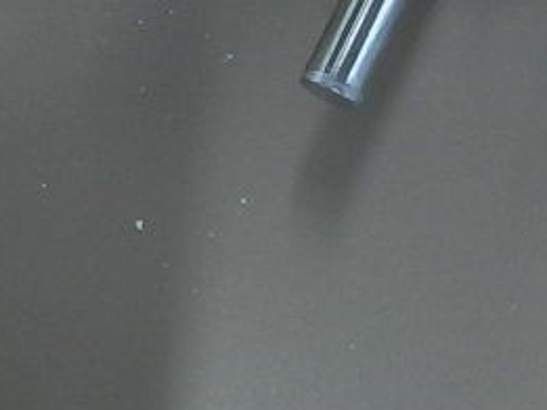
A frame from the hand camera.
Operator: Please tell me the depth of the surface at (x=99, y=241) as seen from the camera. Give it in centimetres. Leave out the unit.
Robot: 33.6
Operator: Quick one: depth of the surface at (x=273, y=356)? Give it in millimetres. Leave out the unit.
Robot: 337
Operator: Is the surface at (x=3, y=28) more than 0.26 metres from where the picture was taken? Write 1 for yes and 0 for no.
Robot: 1
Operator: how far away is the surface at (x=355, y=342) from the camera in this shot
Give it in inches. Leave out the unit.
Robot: 13.2
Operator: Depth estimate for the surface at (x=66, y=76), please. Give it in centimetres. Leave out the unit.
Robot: 33.3
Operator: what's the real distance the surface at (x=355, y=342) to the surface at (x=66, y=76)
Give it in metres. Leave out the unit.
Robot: 0.135
